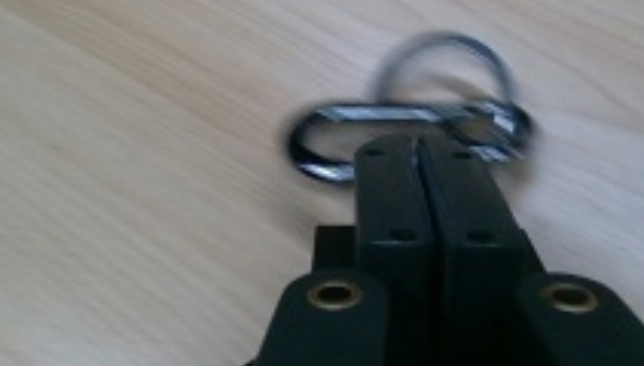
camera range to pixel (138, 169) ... 14.8 centimetres.
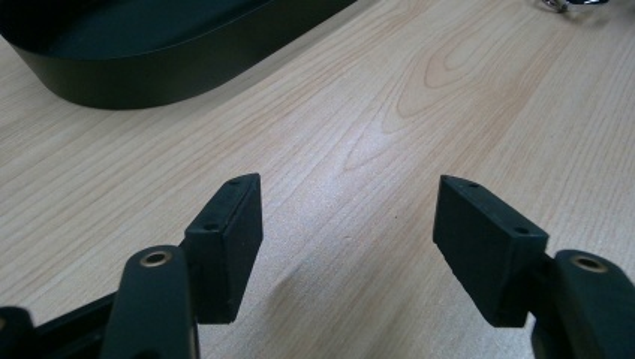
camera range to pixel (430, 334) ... 10.7 centimetres.
